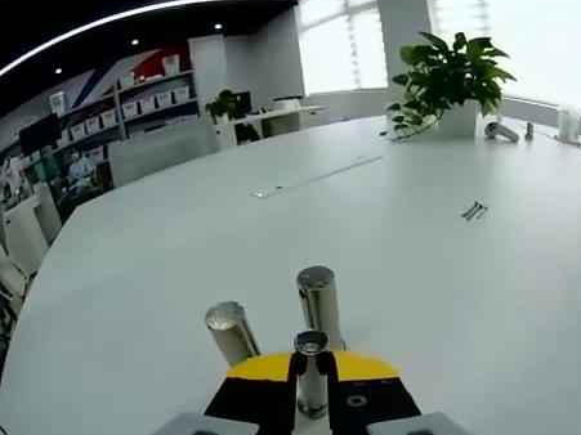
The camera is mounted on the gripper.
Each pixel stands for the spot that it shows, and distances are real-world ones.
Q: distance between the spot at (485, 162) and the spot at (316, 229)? I get 436 mm.
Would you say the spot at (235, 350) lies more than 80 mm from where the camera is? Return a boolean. True
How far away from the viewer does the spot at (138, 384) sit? 148 mm, roughly.
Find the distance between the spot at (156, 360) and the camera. Estimated at 168 mm.
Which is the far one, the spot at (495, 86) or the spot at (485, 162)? I think the spot at (495, 86).
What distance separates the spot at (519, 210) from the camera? The depth is 276 mm.
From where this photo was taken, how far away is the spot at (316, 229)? Maybe 317 mm.
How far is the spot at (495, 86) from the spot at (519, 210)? I get 663 mm.
